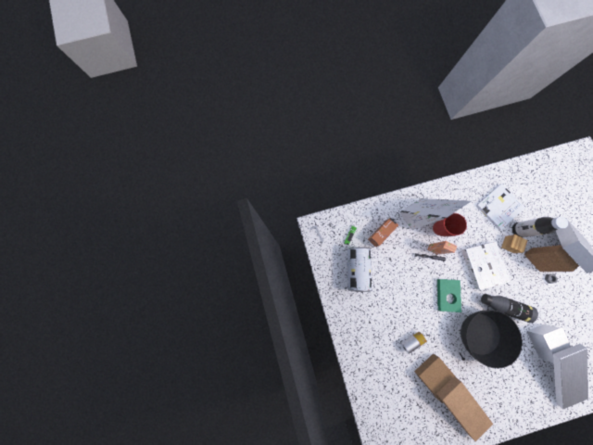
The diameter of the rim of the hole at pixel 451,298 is 1.2 inches.
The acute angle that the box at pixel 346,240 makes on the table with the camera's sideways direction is 64 degrees.
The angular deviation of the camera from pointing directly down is 9 degrees.
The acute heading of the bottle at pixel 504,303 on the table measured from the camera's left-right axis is 19 degrees.
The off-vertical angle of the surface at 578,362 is 65 degrees.
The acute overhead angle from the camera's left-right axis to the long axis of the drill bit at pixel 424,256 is 8 degrees.
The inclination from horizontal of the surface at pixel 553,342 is 1 degree.
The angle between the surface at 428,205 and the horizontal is 72 degrees.
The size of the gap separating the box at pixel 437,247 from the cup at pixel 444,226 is 1.0 inches.
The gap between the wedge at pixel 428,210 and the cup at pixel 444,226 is 0.4 inches.
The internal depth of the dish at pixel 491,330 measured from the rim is 2.3 inches.
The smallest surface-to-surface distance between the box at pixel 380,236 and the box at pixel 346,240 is 1.7 inches.
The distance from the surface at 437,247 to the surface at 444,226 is 2.4 inches.
